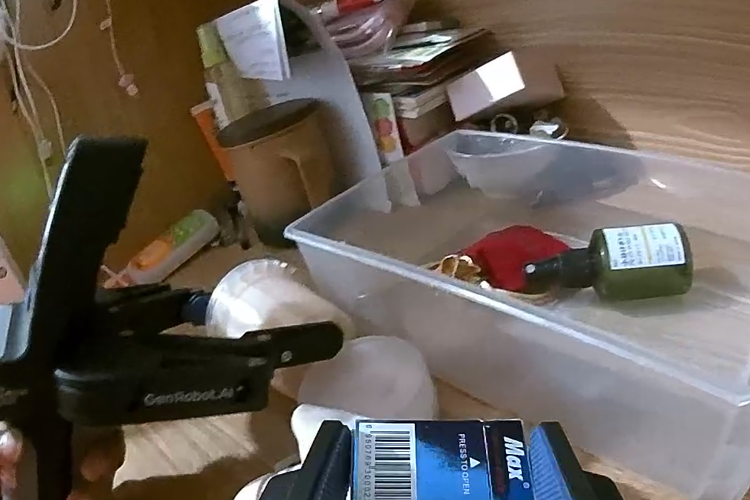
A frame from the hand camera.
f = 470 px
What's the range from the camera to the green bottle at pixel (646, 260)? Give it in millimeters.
The camera is 231 millimeters from the green bottle at pixel (646, 260).
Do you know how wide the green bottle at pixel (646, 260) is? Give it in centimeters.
Around 3.8 centimeters across.
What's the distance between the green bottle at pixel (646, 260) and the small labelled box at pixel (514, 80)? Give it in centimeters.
About 18.2 centimeters apart.
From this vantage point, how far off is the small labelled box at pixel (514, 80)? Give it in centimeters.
32.3 centimeters.
